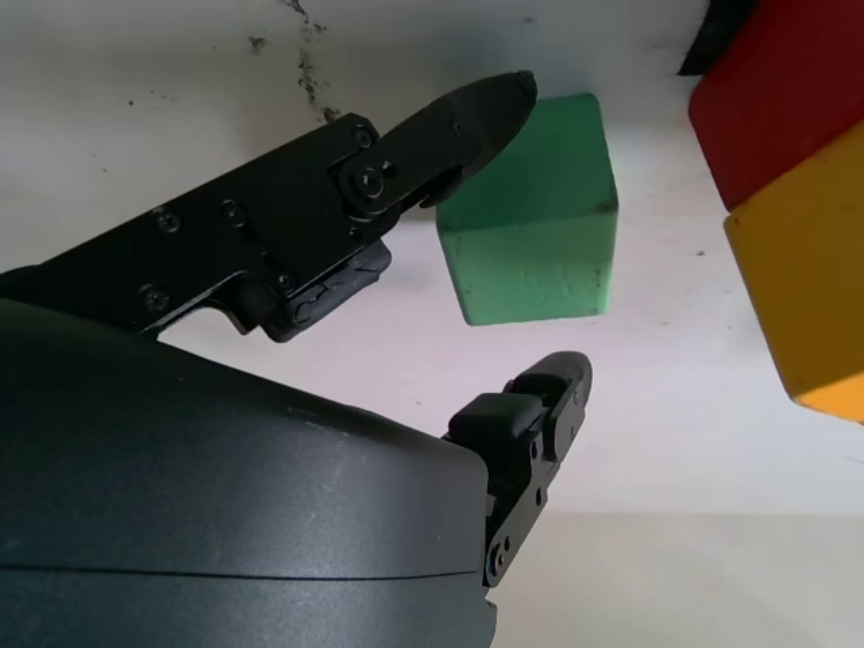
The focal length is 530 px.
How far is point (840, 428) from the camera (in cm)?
35.6
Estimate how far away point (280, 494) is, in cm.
6.1
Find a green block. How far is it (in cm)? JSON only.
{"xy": [527, 232], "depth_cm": 14.6}
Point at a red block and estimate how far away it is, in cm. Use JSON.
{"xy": [785, 91], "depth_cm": 11.3}
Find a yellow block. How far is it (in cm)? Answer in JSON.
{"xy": [797, 236], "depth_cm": 10.9}
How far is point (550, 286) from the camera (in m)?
0.164
